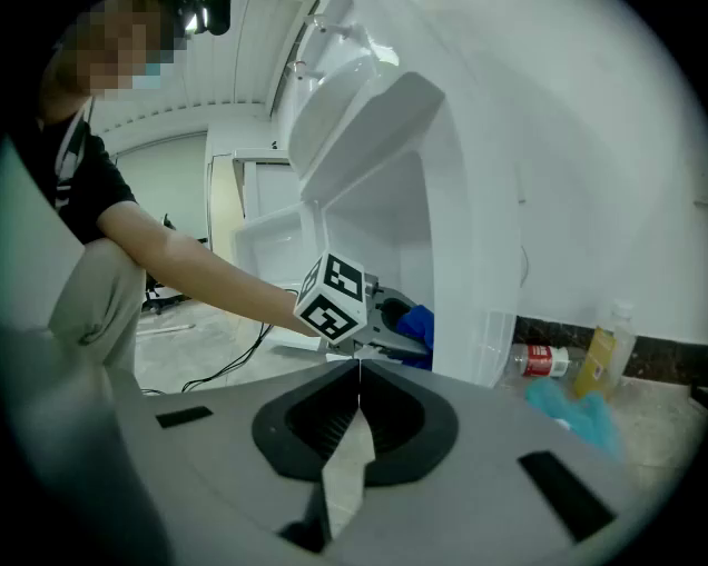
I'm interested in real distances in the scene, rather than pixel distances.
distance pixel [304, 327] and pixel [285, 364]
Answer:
Roughly 28.9 centimeters.
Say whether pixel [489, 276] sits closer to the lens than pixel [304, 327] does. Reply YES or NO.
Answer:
YES.
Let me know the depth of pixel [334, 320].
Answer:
Roughly 17.5 centimeters.
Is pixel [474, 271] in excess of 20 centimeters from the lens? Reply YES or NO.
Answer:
NO.
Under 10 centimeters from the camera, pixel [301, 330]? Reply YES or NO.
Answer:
NO.
